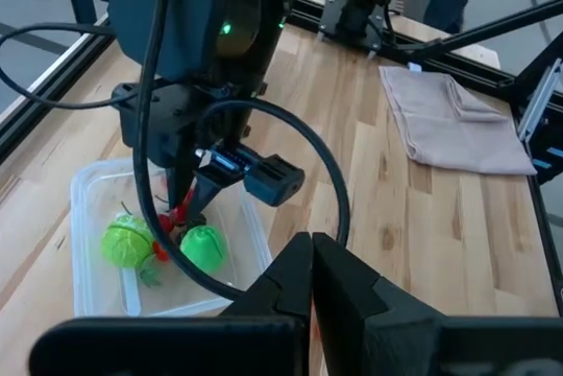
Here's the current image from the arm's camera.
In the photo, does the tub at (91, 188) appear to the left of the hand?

yes

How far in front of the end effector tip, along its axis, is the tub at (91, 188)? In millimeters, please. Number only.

268

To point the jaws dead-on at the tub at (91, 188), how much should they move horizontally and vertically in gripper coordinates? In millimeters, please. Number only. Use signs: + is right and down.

-237, 73

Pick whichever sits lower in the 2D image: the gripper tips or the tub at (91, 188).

the gripper tips

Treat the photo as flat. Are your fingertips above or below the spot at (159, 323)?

above

